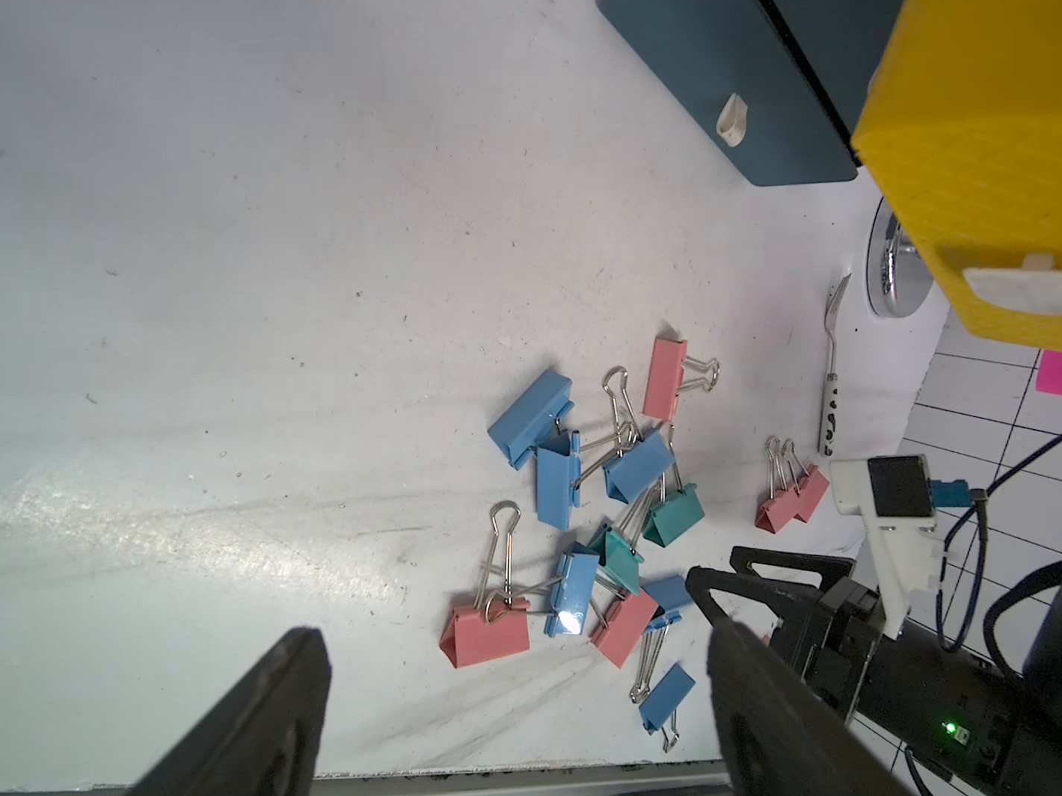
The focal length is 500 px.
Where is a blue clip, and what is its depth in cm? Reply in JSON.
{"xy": [570, 598], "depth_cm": 31.6}
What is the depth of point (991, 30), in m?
0.12
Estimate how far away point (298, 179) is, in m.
0.20
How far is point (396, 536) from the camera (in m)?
0.26
